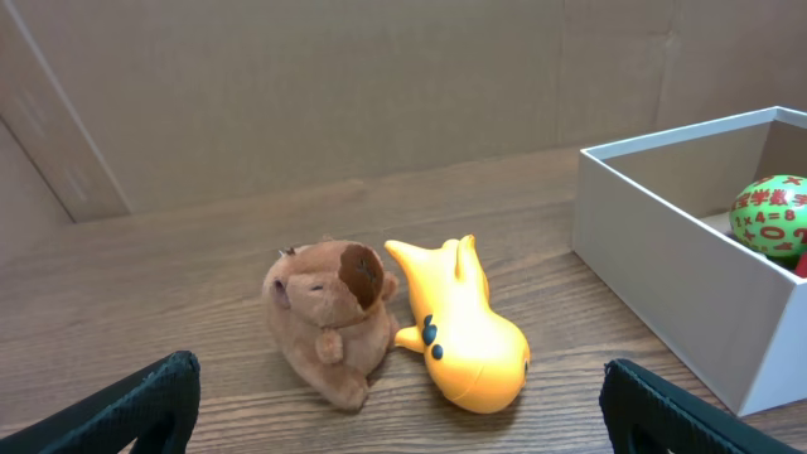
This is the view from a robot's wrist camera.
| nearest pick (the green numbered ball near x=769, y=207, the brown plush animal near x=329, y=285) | The brown plush animal |
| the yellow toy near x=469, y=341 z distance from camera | 0.238 meters |
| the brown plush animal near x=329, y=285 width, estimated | 0.098 meters |
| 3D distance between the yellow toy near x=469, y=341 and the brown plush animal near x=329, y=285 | 0.089 meters |
